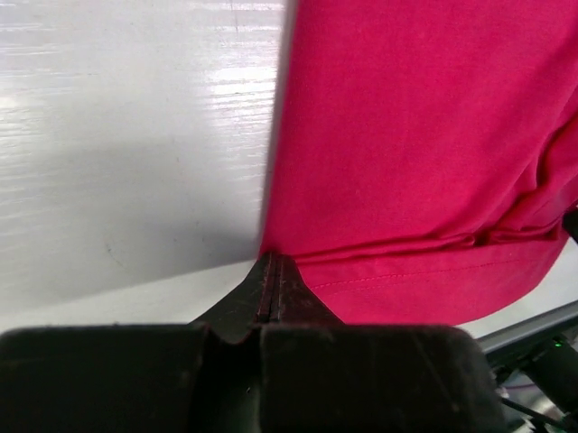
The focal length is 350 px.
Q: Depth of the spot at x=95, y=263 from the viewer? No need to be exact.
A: Estimated at 0.12 metres.
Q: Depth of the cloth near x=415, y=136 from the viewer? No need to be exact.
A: Estimated at 0.14 metres.
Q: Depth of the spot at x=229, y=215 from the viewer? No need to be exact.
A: Estimated at 0.13 metres.
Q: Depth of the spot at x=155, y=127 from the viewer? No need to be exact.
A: Estimated at 0.10 metres.
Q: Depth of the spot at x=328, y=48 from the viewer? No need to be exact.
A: Estimated at 0.11 metres.
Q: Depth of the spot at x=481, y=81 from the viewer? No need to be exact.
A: Estimated at 0.14 metres.
